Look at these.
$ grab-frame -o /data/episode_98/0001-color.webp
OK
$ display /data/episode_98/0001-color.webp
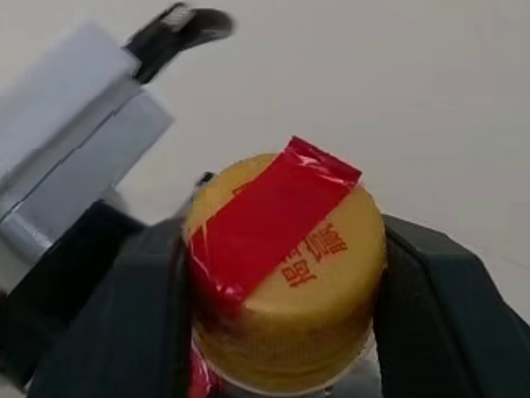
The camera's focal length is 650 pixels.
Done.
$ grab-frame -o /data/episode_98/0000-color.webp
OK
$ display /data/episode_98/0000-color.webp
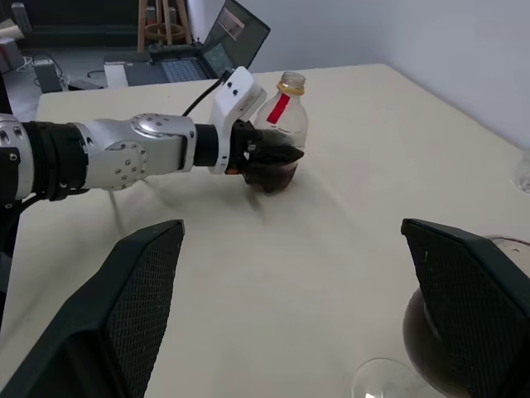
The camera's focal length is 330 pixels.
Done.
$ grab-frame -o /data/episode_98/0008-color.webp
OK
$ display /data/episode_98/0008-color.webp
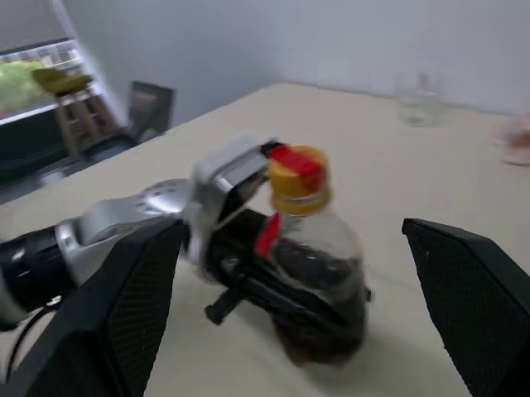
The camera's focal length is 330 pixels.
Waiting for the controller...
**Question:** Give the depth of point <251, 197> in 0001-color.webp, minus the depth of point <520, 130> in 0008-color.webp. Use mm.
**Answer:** -356

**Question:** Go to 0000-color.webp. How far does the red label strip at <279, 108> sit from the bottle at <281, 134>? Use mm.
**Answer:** 28

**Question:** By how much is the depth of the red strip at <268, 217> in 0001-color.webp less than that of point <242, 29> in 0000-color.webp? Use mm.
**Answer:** 854

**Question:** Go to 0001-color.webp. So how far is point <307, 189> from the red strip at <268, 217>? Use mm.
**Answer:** 7

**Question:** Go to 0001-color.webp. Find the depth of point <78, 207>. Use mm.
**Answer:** 128

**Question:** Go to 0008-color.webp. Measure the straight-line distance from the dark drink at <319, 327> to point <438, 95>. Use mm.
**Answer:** 534

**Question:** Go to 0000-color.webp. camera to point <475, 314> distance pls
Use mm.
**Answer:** 70

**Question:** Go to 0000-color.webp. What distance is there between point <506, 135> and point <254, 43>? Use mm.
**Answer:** 635

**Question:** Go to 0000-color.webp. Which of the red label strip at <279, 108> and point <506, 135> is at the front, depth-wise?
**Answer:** red label strip at <279, 108>

